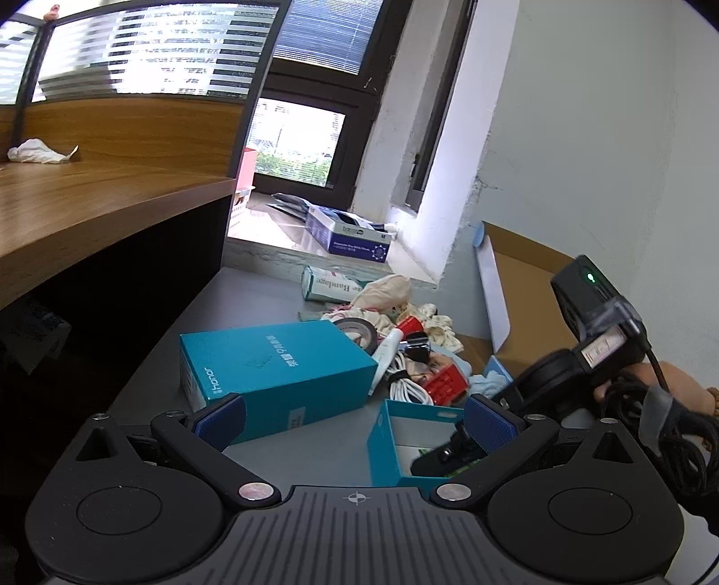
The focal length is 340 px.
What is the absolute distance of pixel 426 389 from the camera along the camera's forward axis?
34.6cm

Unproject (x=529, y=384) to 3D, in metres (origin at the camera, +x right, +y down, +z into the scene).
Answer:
(0.099, 0.041, 0.173)

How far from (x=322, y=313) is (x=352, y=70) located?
4.078 ft

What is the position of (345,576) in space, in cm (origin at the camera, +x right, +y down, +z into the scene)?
(-0.2, 3.7, 3.6)

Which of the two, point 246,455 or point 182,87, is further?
point 182,87

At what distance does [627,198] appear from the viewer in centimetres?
58.8

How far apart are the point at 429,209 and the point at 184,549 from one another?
83.1 cm

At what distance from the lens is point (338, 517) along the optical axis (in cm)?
4.9

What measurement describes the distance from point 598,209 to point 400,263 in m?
0.495

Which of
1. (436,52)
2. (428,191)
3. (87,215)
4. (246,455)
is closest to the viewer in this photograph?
(87,215)

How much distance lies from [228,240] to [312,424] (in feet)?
1.363

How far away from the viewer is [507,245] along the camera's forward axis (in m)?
0.615

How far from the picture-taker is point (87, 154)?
1.420 ft

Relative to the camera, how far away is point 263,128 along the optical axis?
4.175ft

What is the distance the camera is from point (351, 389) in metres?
0.306

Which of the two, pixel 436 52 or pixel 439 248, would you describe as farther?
pixel 436 52

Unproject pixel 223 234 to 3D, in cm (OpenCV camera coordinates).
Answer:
(-22.3, -13.1, 52.1)

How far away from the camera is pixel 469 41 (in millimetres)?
666

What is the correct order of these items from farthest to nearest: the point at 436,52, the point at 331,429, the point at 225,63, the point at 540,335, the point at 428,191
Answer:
the point at 436,52 > the point at 428,191 > the point at 540,335 > the point at 225,63 > the point at 331,429

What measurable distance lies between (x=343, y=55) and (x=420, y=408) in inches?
58.25

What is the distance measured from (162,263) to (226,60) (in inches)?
13.81

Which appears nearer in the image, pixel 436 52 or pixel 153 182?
pixel 153 182

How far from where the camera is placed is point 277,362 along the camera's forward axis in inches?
10.61
